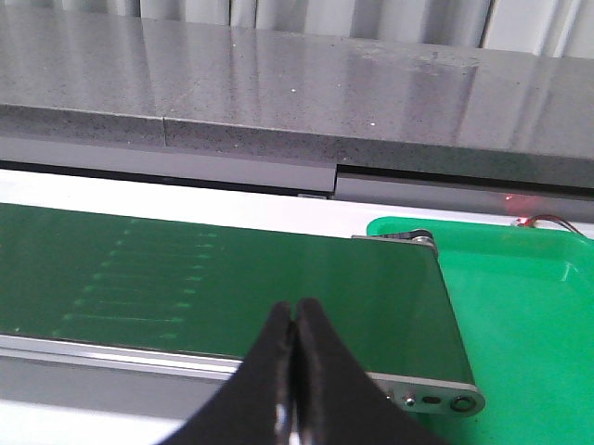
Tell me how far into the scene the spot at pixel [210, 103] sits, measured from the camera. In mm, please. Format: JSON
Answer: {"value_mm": 629}
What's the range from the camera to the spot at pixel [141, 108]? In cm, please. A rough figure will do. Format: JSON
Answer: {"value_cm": 59}
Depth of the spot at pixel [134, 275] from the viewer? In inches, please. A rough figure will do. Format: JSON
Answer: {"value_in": 14}
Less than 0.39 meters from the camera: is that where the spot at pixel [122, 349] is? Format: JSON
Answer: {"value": true}
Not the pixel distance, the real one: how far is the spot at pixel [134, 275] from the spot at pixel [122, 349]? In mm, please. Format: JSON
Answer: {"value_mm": 71}
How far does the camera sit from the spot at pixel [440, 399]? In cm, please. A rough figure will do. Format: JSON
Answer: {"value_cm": 29}
